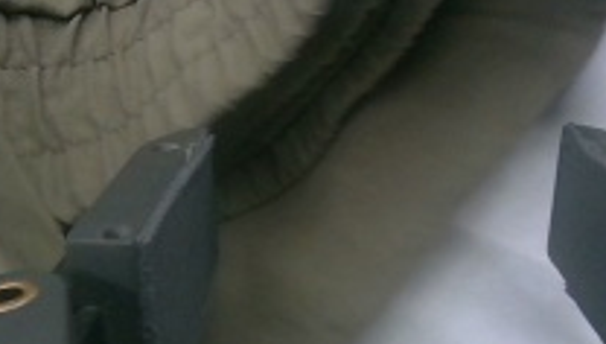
What distance separates the point at (569, 217) from the camera? Measure in centimetres.
approximately 9.6 centimeters
What distance separates the point at (65, 53) from the camera? Measure in centimetres.
approximately 19.9 centimeters
What distance separates the point at (254, 120) from the camera? Measure in centimetres.
approximately 16.7 centimeters
What distance separates the point at (324, 190) from the camera? Measure in centimetres.
approximately 16.8 centimeters
What distance separates the point at (307, 295) from the camera? Measure in centimetres.
approximately 15.7 centimeters
